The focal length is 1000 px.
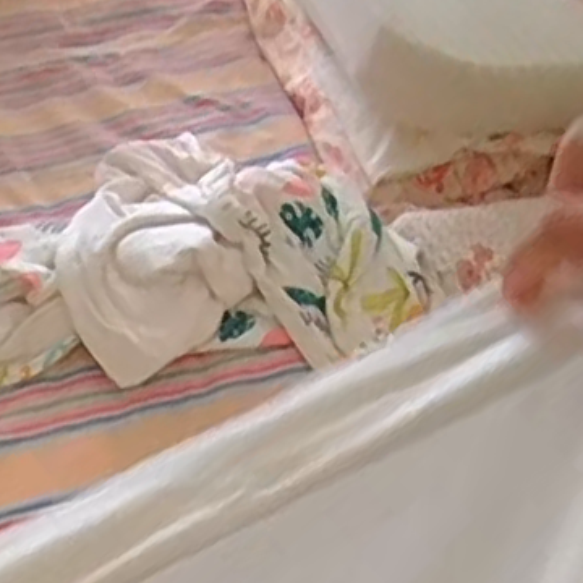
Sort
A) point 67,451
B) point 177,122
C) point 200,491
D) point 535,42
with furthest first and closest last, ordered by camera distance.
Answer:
point 177,122 → point 535,42 → point 67,451 → point 200,491

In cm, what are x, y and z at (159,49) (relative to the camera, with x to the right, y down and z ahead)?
(-20.4, -37.3, 157.0)

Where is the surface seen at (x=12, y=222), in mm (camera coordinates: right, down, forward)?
(-349, -85, 1252)

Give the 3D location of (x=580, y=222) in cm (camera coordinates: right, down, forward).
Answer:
(8.6, -2.0, 30.0)

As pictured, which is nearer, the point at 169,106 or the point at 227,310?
the point at 227,310

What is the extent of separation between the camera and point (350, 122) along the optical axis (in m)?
1.387

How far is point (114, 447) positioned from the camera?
1033 millimetres

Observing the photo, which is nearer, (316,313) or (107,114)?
(316,313)

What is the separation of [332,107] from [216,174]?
248mm

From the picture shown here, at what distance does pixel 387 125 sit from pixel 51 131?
0.480 m

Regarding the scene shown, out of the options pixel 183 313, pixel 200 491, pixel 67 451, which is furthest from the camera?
pixel 183 313

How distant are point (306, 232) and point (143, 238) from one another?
19.5cm

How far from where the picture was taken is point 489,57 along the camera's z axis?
132.3cm

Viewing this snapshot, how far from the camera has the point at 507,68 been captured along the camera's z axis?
1.270 m

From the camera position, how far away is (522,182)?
4.547 feet

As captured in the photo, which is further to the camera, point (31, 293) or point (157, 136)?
point (157, 136)

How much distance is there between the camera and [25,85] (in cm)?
149.7

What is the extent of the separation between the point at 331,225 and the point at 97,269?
285 mm

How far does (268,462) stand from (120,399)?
0.797 metres

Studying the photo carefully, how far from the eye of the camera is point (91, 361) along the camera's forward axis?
110.9 centimetres

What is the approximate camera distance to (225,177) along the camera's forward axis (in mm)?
1257

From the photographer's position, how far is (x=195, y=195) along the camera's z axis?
4.131ft

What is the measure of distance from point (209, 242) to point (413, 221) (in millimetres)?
251
